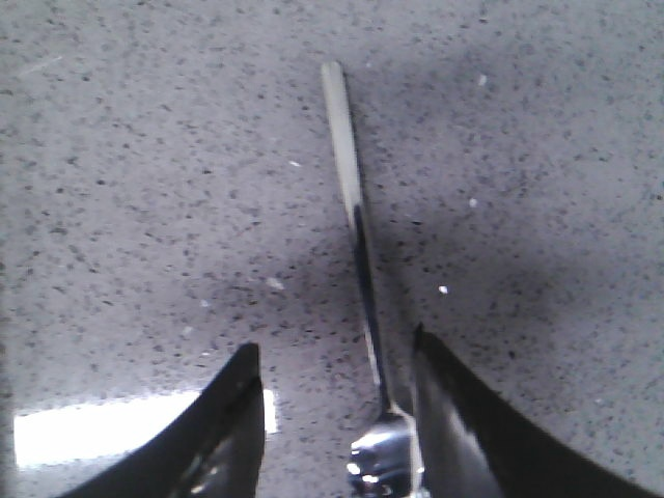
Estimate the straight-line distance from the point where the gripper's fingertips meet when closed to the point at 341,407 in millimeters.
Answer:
92

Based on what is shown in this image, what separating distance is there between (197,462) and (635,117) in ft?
0.730

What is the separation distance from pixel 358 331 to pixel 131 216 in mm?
101

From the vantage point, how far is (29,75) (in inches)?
8.04

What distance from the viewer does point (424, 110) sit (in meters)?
0.212

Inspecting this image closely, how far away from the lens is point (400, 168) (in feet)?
0.688

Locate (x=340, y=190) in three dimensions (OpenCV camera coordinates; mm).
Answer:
(5, -19, 208)

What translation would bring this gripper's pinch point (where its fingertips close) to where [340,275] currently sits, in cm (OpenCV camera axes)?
(0.2, -1.6, 8.9)

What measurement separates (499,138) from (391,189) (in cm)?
5.0

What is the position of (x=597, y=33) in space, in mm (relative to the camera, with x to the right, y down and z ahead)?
(114, -86, 218)

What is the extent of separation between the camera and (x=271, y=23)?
0.211 m

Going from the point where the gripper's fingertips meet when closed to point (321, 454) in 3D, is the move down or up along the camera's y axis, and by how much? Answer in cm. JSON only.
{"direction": "down", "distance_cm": 5.3}

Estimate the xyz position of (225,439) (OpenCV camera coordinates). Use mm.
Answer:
(-16, 31, 79)

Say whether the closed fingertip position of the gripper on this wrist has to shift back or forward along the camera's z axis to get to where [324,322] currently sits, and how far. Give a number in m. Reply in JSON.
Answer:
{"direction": "forward", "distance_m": 0.087}

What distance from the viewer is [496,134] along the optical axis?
8.38 inches

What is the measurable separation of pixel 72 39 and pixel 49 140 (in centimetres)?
4.2

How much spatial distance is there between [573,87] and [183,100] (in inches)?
6.36

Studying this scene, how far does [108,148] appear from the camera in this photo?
0.204 metres

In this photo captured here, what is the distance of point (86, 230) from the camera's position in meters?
0.201

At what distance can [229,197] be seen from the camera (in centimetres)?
20.5

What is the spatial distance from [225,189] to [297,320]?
6.0 cm

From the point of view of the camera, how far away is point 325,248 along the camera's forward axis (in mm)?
206
